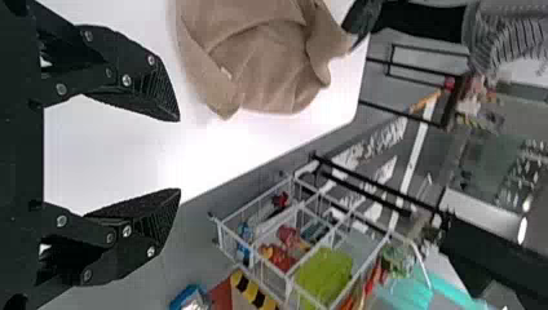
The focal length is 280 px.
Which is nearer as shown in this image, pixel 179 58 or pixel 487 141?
pixel 179 58

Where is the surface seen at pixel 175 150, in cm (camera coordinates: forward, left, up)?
(51.7, 19.0, 0.6)

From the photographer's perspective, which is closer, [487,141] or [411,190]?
[411,190]

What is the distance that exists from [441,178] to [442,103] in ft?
15.656

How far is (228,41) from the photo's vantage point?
0.505 metres

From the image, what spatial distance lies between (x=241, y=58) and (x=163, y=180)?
10.58 inches

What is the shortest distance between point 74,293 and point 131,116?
4.493ft

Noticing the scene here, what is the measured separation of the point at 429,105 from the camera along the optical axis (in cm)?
491.6

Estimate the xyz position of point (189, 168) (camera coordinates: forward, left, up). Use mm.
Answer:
(555, 176, -29)

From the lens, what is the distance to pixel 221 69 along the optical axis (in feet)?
1.681

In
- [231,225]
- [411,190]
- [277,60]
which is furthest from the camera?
[411,190]

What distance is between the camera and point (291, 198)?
2.271m

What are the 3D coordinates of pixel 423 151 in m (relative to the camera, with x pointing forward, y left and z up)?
(5.938, -3.083, 0.044)

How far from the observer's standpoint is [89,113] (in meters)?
0.392

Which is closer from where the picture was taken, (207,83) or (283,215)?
(207,83)

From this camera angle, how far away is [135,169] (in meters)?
0.472

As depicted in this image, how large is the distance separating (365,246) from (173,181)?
2167 mm

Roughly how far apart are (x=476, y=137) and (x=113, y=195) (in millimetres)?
11503

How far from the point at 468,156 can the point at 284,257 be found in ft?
34.338

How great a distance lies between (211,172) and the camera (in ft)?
1.975

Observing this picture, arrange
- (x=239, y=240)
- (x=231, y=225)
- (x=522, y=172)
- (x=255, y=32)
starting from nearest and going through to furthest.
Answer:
(x=255, y=32), (x=239, y=240), (x=231, y=225), (x=522, y=172)

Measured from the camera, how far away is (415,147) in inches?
210.92

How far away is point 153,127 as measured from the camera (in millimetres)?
470
